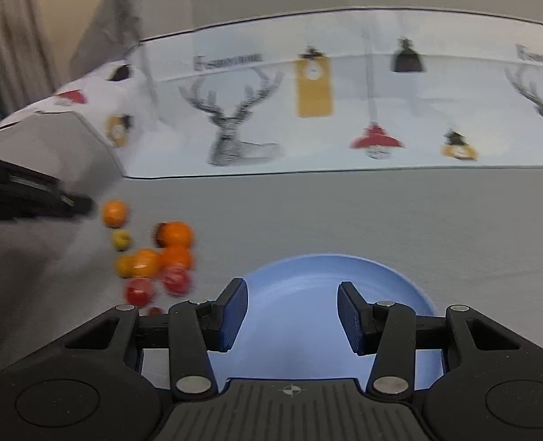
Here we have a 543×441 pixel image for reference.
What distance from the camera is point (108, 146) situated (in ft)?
1.643

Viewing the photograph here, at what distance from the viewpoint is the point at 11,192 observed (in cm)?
15.8

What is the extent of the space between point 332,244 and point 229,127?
0.320m

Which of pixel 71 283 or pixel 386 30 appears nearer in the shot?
pixel 71 283

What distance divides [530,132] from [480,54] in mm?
168

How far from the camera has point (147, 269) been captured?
34.0 cm

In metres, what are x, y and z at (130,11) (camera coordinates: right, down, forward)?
(-0.298, -0.422, 0.546)

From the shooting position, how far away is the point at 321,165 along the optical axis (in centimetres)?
49.4

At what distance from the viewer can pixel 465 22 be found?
0.450 meters

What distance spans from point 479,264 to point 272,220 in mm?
245

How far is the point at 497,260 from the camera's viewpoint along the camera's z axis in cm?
29.5

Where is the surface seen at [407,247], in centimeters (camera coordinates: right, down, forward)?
(14.5, 3.0, 33.8)

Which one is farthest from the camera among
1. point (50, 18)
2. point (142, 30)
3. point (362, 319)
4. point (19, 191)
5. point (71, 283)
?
point (50, 18)

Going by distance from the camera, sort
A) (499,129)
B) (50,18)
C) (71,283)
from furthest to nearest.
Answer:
(50,18) → (499,129) → (71,283)

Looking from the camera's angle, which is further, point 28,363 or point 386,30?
point 386,30

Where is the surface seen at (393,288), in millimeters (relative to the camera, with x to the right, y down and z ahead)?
(108, 62, 283)

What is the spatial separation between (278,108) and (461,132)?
1.045 feet

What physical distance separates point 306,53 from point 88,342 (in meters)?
0.573

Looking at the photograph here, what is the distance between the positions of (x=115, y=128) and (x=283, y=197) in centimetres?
32.2

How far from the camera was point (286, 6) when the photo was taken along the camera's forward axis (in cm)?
51.1

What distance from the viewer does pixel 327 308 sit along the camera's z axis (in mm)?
292

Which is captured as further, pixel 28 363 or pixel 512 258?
pixel 512 258

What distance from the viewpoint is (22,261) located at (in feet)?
1.109
